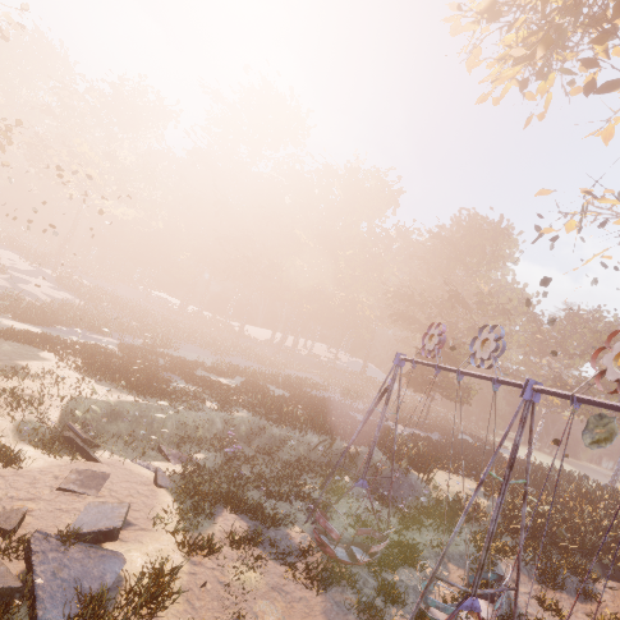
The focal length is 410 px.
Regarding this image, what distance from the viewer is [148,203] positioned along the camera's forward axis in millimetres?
59122

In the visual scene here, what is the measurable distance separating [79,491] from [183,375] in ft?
59.2

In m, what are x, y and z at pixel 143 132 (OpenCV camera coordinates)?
(-22.95, -24.57, 60.05)

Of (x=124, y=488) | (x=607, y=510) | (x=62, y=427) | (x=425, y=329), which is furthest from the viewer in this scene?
(x=425, y=329)

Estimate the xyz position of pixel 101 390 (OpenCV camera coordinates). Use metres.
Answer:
(-8.98, 3.54, 18.10)

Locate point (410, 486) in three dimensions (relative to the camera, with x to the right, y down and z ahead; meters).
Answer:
(4.62, 8.04, 17.91)

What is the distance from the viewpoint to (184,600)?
26.7 ft

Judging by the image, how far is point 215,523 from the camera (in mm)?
11236

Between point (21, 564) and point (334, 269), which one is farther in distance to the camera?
point (334, 269)

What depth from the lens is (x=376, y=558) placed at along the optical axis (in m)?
12.4

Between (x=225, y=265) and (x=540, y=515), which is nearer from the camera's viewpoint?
(x=540, y=515)

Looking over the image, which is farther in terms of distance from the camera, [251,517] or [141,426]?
[141,426]

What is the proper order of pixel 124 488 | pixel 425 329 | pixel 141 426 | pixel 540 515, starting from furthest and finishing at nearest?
1. pixel 425 329
2. pixel 540 515
3. pixel 141 426
4. pixel 124 488

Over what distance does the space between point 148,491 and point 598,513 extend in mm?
20905

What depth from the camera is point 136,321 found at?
45583 millimetres

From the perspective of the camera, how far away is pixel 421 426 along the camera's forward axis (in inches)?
1471

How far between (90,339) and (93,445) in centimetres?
2014

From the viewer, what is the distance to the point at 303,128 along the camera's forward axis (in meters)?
68.5

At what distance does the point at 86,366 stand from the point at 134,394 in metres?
3.87

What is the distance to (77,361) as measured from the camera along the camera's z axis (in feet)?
71.1

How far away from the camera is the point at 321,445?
20.9m

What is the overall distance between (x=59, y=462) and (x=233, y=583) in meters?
6.90

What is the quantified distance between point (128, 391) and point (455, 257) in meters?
43.2
